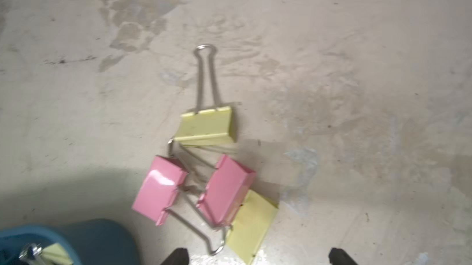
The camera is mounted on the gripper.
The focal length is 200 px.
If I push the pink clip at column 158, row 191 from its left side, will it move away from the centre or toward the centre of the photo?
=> toward the centre
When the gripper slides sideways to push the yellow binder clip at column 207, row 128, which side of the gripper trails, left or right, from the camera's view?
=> right
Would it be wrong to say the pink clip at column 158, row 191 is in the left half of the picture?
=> no
